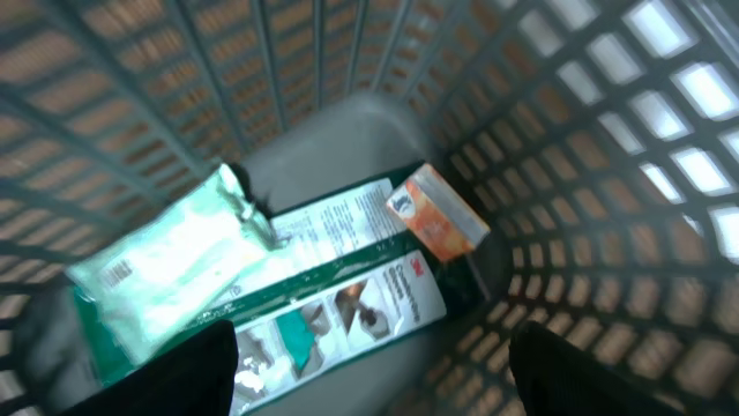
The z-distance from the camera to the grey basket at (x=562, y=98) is 22cm.
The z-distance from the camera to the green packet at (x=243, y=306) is 29cm.
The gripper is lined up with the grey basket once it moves 11cm to the right and 3cm up.
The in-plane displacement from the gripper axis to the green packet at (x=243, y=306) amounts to 10cm to the left and 12cm down.
